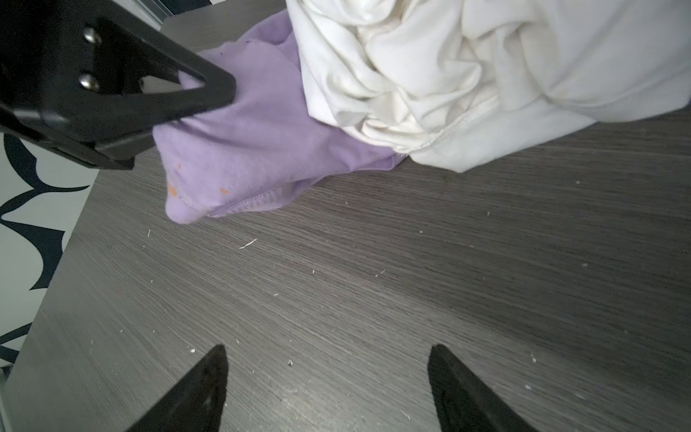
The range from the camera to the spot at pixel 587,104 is twelve centimetres.
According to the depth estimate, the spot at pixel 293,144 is fifteen centimetres from the camera.
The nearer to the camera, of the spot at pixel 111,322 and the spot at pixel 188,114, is the spot at pixel 188,114.
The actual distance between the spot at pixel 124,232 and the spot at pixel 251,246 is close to twenty-seven centimetres.
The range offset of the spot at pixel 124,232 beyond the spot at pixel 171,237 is six centimetres.
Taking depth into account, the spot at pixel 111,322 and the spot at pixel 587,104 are fifty-one centimetres apart.
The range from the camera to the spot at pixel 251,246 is twenty-five centimetres.
